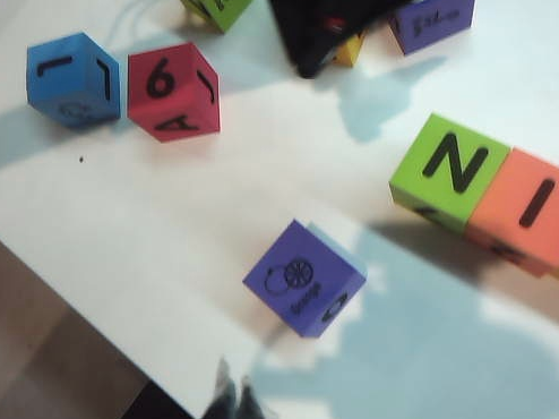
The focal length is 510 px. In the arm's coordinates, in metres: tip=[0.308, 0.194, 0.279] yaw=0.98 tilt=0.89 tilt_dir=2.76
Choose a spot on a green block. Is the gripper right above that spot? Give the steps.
Green block: pixel (440, 181)
Where the gripper would land: (374, 377)
Gap right in the picture ≈ 0.049 m
Gap up in the picture ≈ 0.112 m
Picture right, in the arm's axes = (cos(yaw), sin(yaw)) = (cos(0.98), sin(0.98)) = (0.557, 0.830)
Picture up, in the arm's axes = (-sin(yaw), cos(yaw)) = (-0.830, 0.557)
Move = gap right × picture right + gap up × picture up = 0.049 × (0.557, 0.830) + 0.112 × (-0.830, 0.557) = (-0.066, 0.103) m
Target = tip + move = (0.308, 0.194) + (-0.066, 0.103) = (0.242, 0.297) m
Length of the move = √((-0.066)² + 0.103²) = 0.122 m
Lined up (within 0.02 m)? 0.122 ≥ 0.02, so no
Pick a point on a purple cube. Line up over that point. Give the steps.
Purple cube: pixel (304, 279)
Where the gripper would land: (374, 377)
Gap right in the picture ≈ -0.035 m
Gap up in the picture ≈ 0.057 m
Picture right, in the arm's axes = (cos(yaw), sin(yaw)) = (cos(0.98), sin(0.98)) = (0.557, 0.830)
Picture up, in the arm's axes = (-sin(yaw), cos(yaw)) = (-0.830, 0.557)
Move = gap right × picture right + gap up × picture up = -0.035 × (0.557, 0.830) + 0.057 × (-0.830, 0.557) = (-0.067, 0.003) m
Target = tip + move = (0.308, 0.194) + (-0.067, 0.003) = (0.241, 0.197) m
Length of the move = √((-0.067)² + 0.003²) = 0.067 m
Lined up before the move (within 0.02 m)? 0.067 ≥ 0.02, so no
